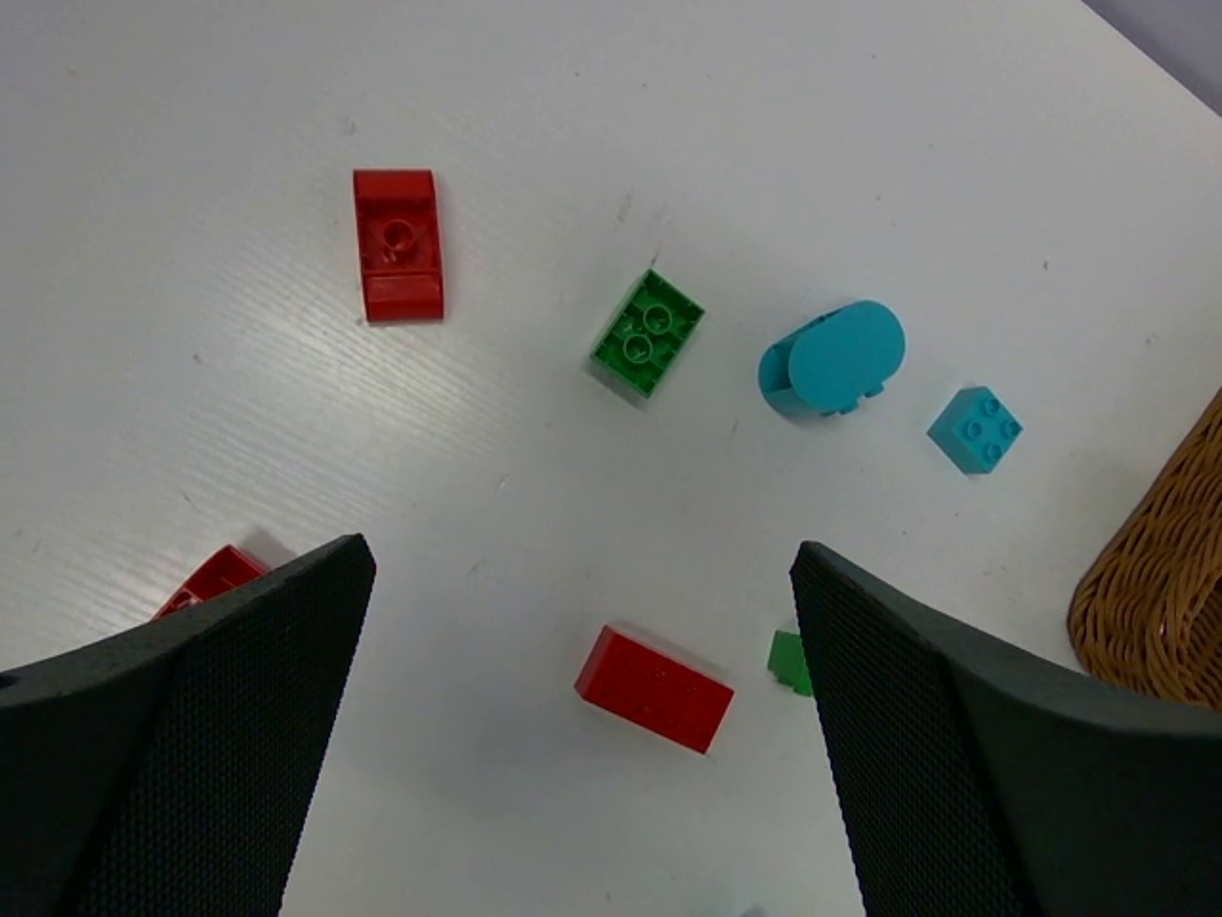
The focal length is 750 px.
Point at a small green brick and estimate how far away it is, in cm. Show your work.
Position in the image: (655, 323)
Edge pixels: (619, 378), (675, 289)
Span in the image = √((675 - 619)² + (378 - 289)²) = 105 px
True span ≈ 4.7 cm
Distance = focal length · true span / span in the image = 750 · 4.7 / 105 = 33.6 cm
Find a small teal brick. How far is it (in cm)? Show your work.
Position in the image: (974, 430)
Edge pixels: (948, 458), (1001, 405)
Span in the image = √((1001 - 948)² + (458 - 405)²) = 75 px
True span ≈ 3.5 cm
Distance = focal length · true span / span in the image = 750 · 3.5 / 75 = 35.0 cm
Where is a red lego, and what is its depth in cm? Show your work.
Position in the image: (631, 679)
Edge pixels: (588, 658), (718, 723)
Span in the image = √((718 - 588)² + (723 - 658)²) = 145 px
True span ≈ 6.5 cm
Distance = focal length · true span / span in the image = 750 · 6.5 / 145 = 33.6 cm
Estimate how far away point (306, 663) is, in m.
0.120
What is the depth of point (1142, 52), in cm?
41.4
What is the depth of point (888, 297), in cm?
37.3
